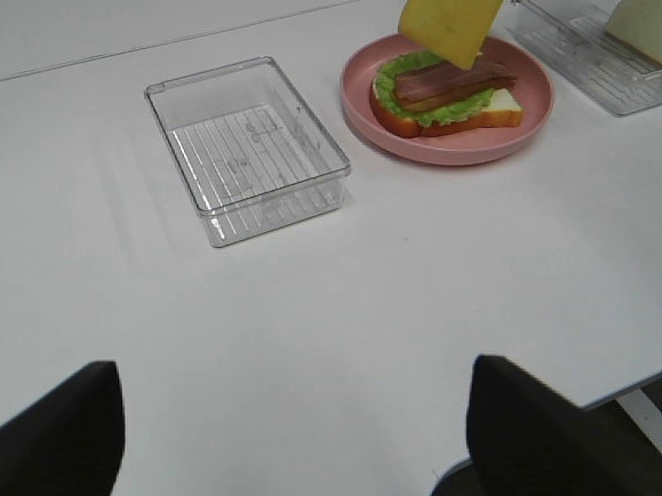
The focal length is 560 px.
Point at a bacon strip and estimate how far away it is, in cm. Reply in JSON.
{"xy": [439, 85], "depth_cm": 55.4}
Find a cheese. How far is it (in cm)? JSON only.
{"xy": [449, 28], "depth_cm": 50.1}
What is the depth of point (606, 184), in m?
0.511
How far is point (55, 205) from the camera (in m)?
0.512
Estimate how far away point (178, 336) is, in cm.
41.8
